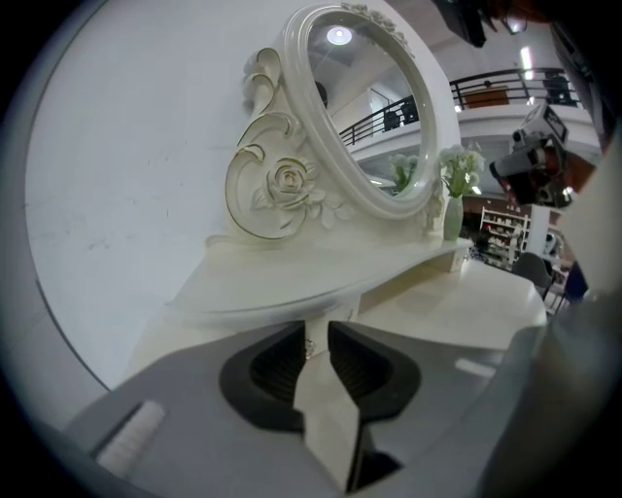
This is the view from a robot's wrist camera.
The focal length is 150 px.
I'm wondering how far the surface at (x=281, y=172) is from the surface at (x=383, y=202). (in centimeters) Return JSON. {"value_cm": 22}
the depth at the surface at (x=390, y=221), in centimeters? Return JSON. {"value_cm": 32}
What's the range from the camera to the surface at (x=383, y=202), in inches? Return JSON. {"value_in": 11}
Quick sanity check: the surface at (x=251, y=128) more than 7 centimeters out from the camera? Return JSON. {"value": true}
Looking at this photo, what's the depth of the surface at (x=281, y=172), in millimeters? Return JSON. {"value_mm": 187}
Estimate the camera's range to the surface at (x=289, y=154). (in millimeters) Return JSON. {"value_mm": 188}
